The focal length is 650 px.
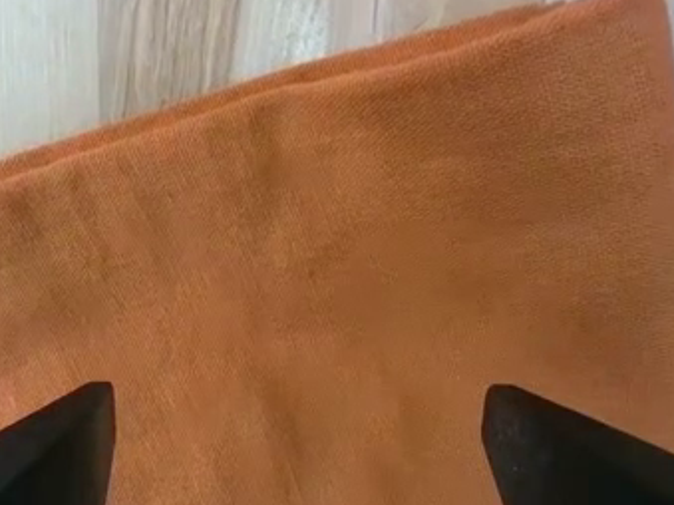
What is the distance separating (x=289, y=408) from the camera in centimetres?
12.8

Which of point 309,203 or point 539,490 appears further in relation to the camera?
point 309,203

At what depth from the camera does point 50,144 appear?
11.7 centimetres

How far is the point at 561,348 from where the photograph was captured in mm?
127

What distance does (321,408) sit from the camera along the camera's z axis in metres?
0.129

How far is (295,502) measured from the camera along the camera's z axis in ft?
0.430

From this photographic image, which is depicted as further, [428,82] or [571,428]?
[428,82]

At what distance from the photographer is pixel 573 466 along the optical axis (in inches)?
3.38

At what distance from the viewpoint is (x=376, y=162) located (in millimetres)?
118

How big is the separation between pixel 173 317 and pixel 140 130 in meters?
0.036

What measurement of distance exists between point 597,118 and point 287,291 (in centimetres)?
6.0

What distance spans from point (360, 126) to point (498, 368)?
5.3 centimetres

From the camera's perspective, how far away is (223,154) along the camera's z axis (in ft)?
0.383

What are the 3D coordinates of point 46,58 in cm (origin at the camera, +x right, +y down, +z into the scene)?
(-5.6, -3.8, 12.0)

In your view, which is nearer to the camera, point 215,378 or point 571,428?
point 571,428

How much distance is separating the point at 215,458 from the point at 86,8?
9.2 cm

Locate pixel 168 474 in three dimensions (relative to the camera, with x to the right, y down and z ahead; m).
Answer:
(-0.035, 0.045, 0.126)

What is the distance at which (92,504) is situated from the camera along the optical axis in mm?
87

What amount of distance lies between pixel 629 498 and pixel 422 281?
5.6cm

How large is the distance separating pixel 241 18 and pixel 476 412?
3.54 inches

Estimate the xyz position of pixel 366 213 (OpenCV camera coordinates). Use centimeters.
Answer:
(0.5, -0.7, 12.1)
